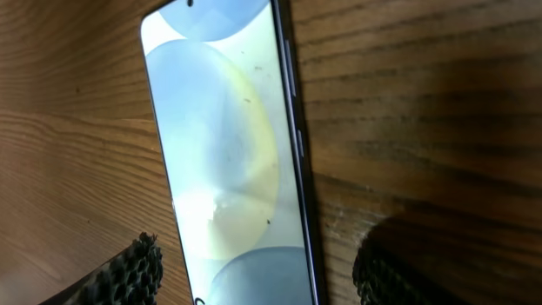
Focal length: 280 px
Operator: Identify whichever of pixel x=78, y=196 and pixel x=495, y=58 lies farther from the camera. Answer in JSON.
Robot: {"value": "pixel x=78, y=196"}
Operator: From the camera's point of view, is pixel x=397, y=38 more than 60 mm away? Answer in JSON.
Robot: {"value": true}
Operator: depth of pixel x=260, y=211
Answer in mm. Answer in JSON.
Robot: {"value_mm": 114}
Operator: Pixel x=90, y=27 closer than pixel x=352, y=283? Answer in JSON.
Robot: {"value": false}
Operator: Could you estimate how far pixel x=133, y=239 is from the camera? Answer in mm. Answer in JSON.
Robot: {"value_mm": 184}
